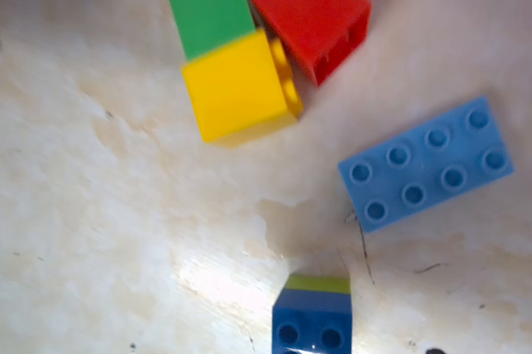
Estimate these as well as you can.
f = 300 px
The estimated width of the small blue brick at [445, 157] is 3.1 cm.
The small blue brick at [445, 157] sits 12.3 cm from the camera.
